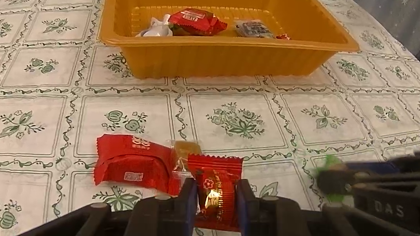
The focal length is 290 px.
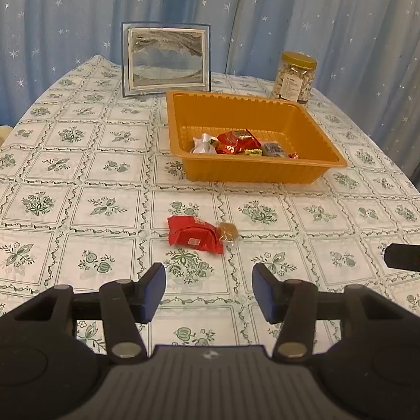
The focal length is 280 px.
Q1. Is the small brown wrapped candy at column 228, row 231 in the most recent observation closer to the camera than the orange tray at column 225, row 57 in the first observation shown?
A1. Nope.

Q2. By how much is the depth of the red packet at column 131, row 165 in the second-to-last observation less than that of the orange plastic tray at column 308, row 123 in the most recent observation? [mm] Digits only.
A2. 299

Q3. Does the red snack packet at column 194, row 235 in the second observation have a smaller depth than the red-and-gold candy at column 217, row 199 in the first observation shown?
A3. Nope.

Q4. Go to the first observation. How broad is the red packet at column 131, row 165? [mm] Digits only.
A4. 34

